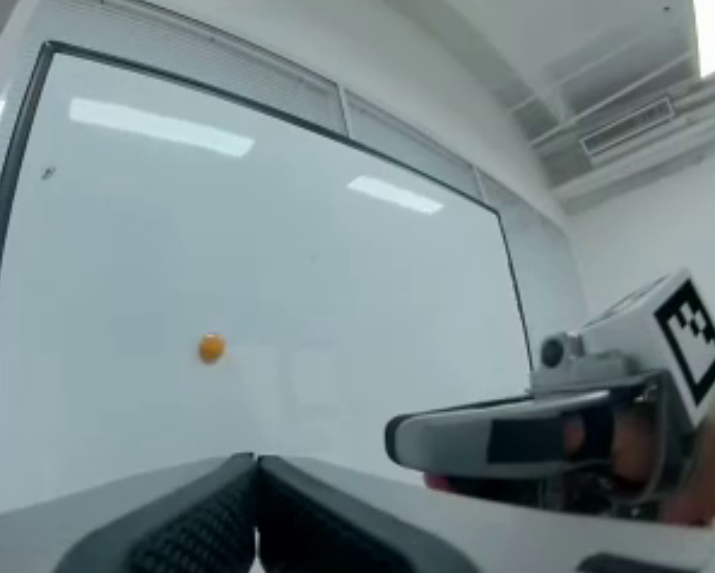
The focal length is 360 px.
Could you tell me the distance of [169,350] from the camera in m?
0.365

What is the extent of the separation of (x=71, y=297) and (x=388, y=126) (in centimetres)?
159.7

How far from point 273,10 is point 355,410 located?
1.556 metres

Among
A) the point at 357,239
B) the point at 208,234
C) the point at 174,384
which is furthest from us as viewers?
the point at 357,239

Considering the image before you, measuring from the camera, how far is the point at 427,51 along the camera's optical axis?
2.380 meters

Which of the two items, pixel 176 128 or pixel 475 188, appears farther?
pixel 475 188

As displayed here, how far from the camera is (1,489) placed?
0.676ft

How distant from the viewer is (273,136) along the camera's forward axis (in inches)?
22.28

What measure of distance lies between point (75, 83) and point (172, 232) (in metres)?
0.252

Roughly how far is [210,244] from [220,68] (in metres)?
0.883

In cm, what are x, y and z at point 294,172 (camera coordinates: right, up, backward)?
(-9.8, 19.0, -57.9)

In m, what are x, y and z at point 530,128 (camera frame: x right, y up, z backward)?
(1.905, 1.632, -3.714)

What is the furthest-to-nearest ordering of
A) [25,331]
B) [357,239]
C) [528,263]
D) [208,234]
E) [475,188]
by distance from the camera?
[528,263]
[475,188]
[357,239]
[208,234]
[25,331]

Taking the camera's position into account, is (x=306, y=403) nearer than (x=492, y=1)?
Yes

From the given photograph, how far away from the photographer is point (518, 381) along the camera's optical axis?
3.263 feet

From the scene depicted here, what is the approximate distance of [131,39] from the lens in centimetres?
77.7

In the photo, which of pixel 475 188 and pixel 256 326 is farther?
pixel 475 188

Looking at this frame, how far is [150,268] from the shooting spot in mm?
370

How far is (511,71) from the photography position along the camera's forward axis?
2.909 metres

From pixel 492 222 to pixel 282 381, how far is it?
894 millimetres

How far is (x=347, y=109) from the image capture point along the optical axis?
1402mm

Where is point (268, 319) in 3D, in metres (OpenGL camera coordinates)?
(-0.117, -0.044, -0.473)

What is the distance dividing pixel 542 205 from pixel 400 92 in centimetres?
217.0
